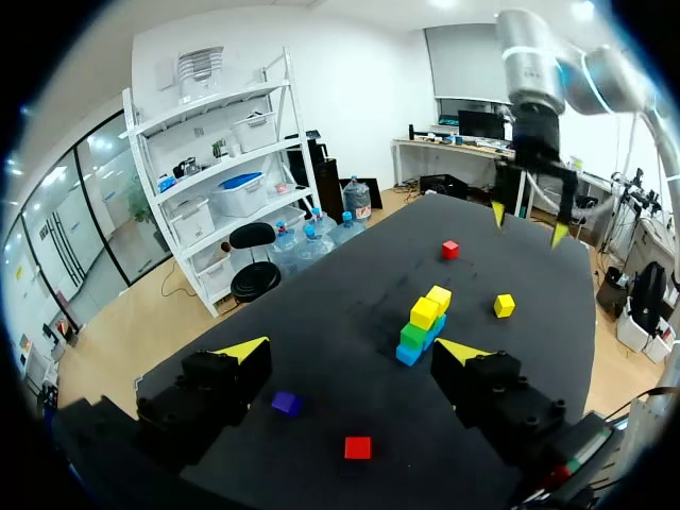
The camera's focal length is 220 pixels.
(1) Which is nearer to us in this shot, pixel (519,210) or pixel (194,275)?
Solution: pixel (194,275)
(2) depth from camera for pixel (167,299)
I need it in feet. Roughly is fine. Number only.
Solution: 5
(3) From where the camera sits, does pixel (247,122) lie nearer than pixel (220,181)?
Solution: Yes
